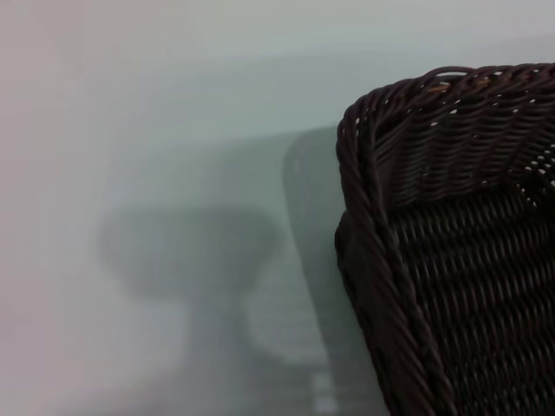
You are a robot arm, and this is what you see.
(1) From where this photo was taken, how far away is the brown basket at (451, 261)?
A. 0.688 m B. 0.378 m C. 0.208 m D. 0.114 m
Solution: B
(2) Could you estimate how far point (20, 349) is from the camera?
A. 0.189 m B. 0.329 m
Solution: B
(3) Of point (77, 68) and point (34, 242), which one is farther from the camera?
A. point (34, 242) B. point (77, 68)
Solution: B
(4) Can you tell me whether point (348, 42) or point (503, 311) is closer to the camera?
A. point (503, 311) B. point (348, 42)
Solution: A
